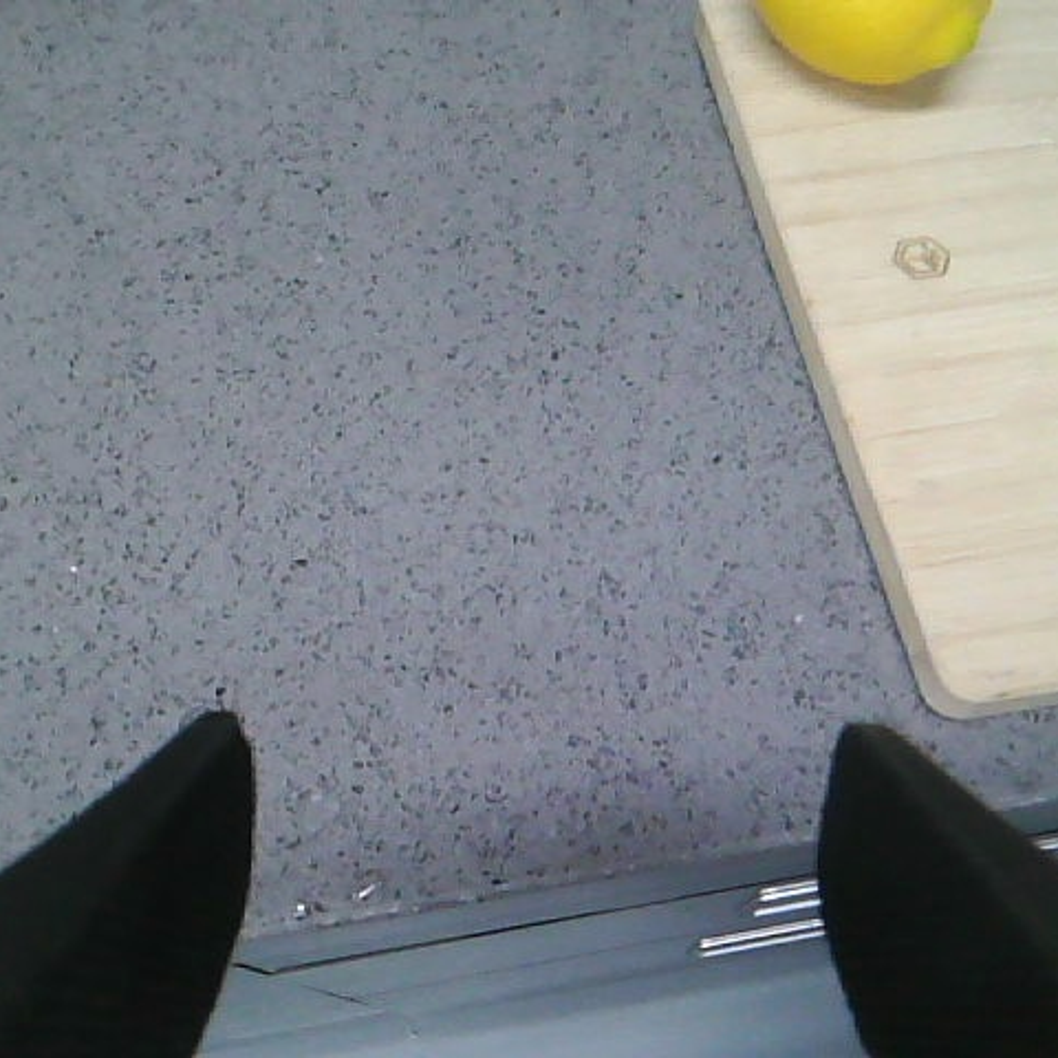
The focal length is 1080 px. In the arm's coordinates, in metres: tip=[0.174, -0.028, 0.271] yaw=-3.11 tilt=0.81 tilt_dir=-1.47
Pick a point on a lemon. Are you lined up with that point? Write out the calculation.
Lemon: pixel (869, 42)
Spot straight below the gripper: (567, 921)
Offset right in the image ≈ 0.093 m
Offset up in the image ≈ 0.255 m
Image right, in the arm's axes = (cos(yaw), sin(yaw)) = (cos(-3.11), sin(-3.11)) = (-1.000, -0.032)
Image up, in the arm's axes = (-sin(yaw), cos(yaw)) = (0.032, -1.000)
Move = offset right · image right + offset up · image up = 0.093 · (-1.000, -0.032) + 0.255 · (0.032, -1.000) = (-0.085, -0.258) m
New position = tip + move = (0.174, -0.028) + (-0.085, -0.258) = (0.089, -0.286) m
Distance to move = √((-0.085)² + (-0.258)²) = 0.272 m
Lined up (within 0.02 m)? 0.272 ≥ 0.02, so no
